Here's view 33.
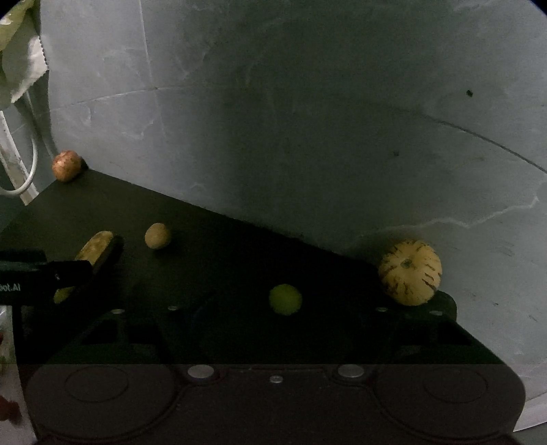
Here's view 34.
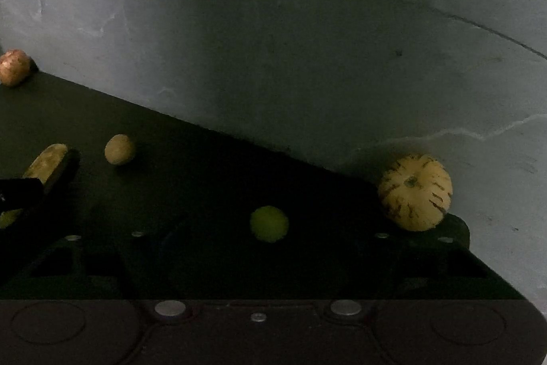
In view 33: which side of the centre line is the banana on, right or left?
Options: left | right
left

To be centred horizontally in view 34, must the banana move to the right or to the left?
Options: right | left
right

